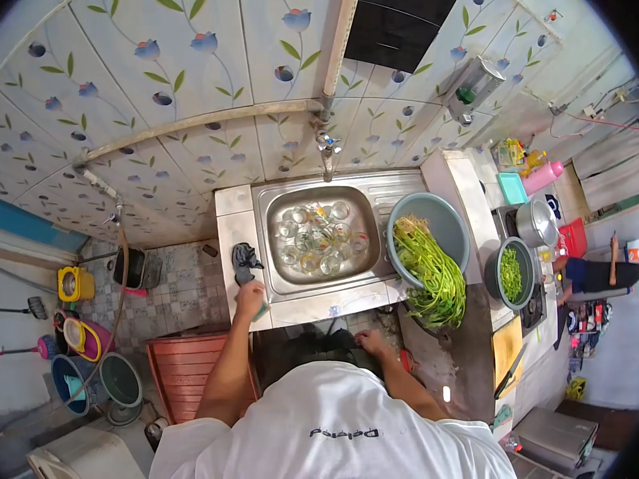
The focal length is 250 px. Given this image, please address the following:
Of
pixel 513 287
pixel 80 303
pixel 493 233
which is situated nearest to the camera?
pixel 513 287

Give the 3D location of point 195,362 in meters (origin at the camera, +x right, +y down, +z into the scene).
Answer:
(-0.458, 0.458, 0.745)

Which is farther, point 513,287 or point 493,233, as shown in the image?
point 493,233

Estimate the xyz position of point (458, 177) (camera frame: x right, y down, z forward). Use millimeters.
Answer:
(496, -223, 749)

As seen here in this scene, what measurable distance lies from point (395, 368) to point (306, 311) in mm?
347

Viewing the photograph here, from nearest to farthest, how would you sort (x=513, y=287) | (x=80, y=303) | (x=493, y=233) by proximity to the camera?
1. (x=513, y=287)
2. (x=493, y=233)
3. (x=80, y=303)

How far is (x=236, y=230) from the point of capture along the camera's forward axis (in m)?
0.793

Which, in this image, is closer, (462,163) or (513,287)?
(513,287)

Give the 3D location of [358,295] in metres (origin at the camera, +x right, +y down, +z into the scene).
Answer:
(0.129, 0.183, 0.782)

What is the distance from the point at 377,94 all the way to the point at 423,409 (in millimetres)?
688

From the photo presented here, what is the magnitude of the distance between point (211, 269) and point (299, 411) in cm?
129.3

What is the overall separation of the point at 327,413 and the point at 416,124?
735 mm

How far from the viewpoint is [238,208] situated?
0.789 meters

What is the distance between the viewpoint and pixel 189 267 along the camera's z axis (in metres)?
1.368

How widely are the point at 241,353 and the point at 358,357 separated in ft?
0.979

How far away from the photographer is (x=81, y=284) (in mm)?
1014

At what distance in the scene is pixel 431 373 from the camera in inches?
41.87

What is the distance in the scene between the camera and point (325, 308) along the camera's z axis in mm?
762

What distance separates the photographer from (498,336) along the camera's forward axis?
0.638m

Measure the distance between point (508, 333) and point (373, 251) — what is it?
62.7cm

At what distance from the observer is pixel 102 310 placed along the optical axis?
3.941ft

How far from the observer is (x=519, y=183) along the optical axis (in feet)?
3.787
